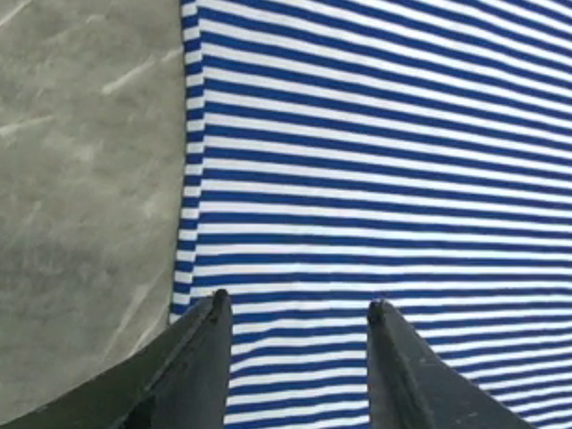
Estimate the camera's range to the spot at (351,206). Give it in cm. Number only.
37.6

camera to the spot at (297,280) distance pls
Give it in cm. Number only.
36.6

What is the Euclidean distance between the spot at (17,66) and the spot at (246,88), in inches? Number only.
3.9

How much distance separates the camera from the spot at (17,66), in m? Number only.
0.282

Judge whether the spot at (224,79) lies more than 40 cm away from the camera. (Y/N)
N.

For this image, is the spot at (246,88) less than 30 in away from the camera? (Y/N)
Y.

